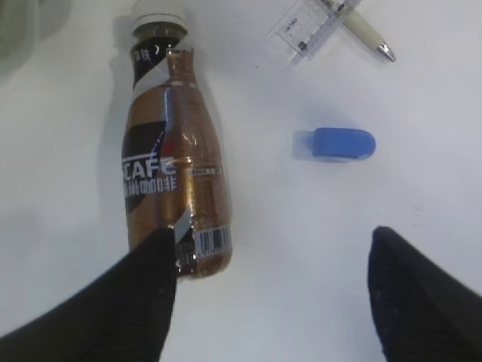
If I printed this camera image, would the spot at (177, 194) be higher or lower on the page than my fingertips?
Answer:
Higher.
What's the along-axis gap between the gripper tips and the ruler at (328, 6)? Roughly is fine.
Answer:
~21 centimetres.
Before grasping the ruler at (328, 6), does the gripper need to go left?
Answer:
No.
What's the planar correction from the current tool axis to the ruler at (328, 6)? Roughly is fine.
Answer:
4 centimetres to the right and 6 centimetres up.
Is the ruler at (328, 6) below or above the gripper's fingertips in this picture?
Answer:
Above.
